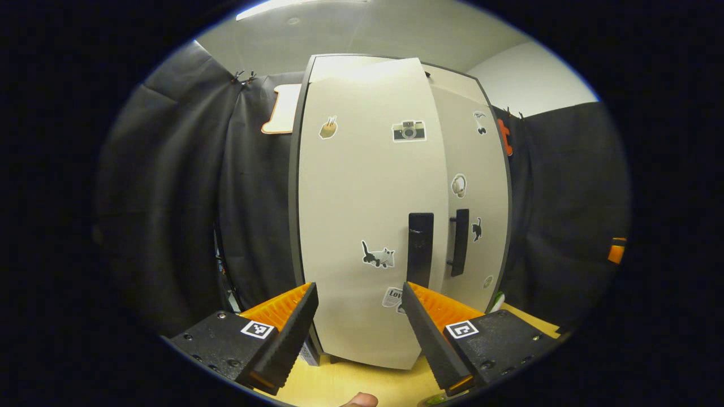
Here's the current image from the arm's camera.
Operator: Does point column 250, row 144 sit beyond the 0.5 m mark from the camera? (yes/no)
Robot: yes
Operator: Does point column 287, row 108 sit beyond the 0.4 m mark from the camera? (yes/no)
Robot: yes
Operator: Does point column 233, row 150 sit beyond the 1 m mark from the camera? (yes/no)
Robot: no
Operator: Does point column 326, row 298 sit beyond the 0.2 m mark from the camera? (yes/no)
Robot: yes
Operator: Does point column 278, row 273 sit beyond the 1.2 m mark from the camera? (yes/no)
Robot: no
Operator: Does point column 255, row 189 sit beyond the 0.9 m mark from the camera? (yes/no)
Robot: no
